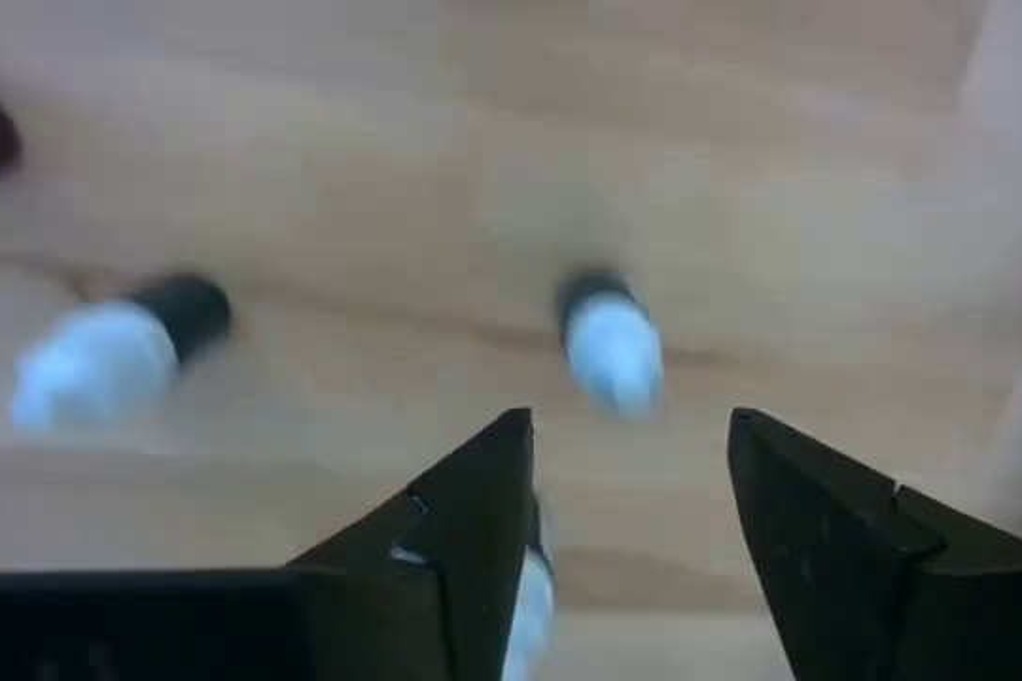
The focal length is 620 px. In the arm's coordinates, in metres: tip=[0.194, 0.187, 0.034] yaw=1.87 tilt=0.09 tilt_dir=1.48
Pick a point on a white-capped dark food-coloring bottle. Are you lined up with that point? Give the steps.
White-capped dark food-coloring bottle: pixel (604, 345)
Going straight down, the gripper lands at: (639, 421)
Gap right in the image ≈ -0.006 m
Gap up in the image ≈ 0.014 m
Image right, in the arm's axes = (cos(yaw), sin(yaw)) = (cos(1.87), sin(1.87)) = (-0.295, 0.956)
Image up, in the arm's axes = (-sin(yaw), cos(yaw)) = (-0.956, -0.295)
Move = gap right × image right + gap up × image up = -0.006 × (-0.295, 0.956) + 0.014 × (-0.956, -0.295) = (-0.012, -0.010) m
New position = tip + move = (0.194, 0.187) + (-0.012, -0.010) = (0.182, 0.177) m
Distance to move = √((-0.012)² + (-0.010)²) = 0.016 m
Lined up (within 0.02 m)? 0.016 < 0.02, so yes
